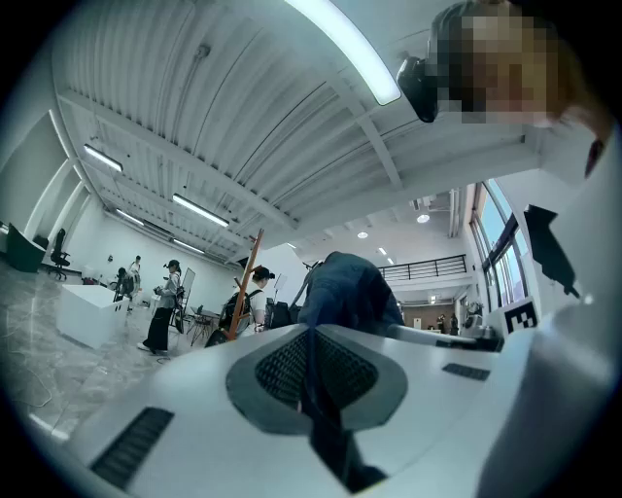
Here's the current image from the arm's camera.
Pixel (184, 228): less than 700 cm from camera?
yes

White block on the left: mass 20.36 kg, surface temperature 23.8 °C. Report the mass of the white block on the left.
The white block on the left has a mass of 20.36 kg.

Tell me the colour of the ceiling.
The ceiling is white.

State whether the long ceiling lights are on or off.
Switched on.

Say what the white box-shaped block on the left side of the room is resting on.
The white block is resting on the floor.

